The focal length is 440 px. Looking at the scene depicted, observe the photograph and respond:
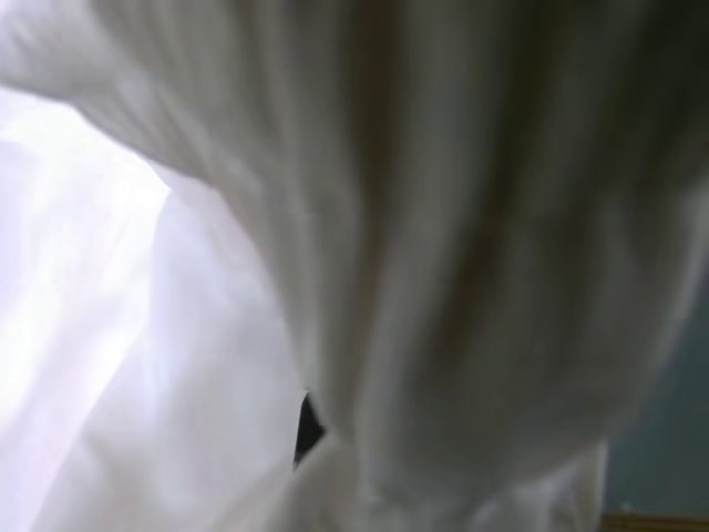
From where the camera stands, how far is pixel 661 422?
0.542 feet
